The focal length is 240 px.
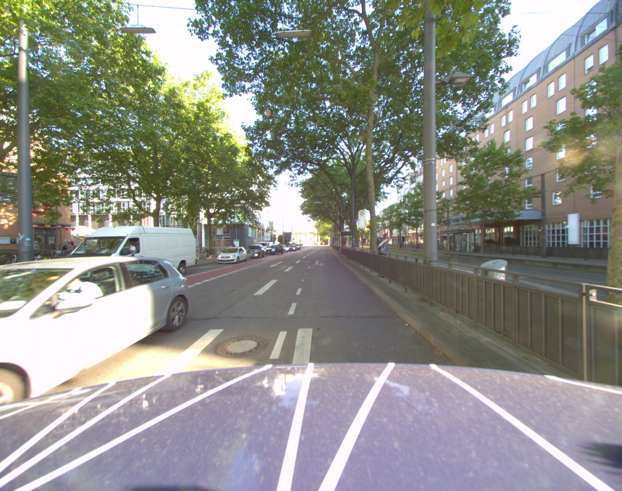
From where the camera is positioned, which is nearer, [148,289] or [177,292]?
[148,289]

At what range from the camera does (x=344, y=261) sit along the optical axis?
18.9 m

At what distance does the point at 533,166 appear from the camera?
32409 mm

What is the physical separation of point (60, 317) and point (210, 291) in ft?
21.8

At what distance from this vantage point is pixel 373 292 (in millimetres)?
7166

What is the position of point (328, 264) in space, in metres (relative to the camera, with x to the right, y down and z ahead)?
(1.34, 1.43, 17.94)

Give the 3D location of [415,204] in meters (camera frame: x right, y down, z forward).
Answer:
(16.14, -6.26, 36.67)

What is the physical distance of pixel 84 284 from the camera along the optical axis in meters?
3.02

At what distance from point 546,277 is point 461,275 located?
11134 millimetres

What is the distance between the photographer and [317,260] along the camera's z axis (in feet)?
71.7

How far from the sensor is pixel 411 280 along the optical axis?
5856 mm

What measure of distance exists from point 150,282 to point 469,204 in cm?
2816

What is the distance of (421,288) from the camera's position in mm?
5277

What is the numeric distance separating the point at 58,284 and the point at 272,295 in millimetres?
5381

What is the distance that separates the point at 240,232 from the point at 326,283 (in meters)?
53.2

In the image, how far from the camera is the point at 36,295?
10.6 ft

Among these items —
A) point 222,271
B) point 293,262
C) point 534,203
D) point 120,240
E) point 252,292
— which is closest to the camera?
point 252,292

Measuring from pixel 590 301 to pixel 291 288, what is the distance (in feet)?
29.1

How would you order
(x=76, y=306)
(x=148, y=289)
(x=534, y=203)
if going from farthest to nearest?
(x=534, y=203) → (x=148, y=289) → (x=76, y=306)

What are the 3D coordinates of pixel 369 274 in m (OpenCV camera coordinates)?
(2.62, 1.30, 10.68)

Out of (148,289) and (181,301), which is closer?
(148,289)

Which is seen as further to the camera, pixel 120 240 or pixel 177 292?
pixel 120 240

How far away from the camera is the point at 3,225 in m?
27.2
